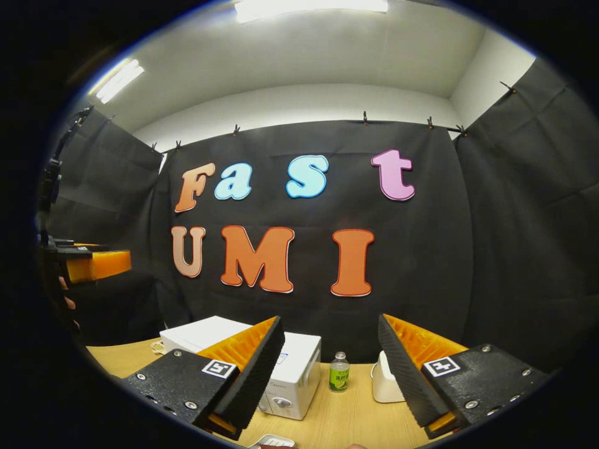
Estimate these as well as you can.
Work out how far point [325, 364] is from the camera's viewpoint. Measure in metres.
The depth is 0.631 metres.
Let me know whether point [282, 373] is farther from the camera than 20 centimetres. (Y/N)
Y
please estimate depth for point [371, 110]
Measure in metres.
It's about 1.290 metres away.
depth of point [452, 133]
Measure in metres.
Point [452, 133] sits about 0.847 metres away.
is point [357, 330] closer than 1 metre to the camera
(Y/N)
Y
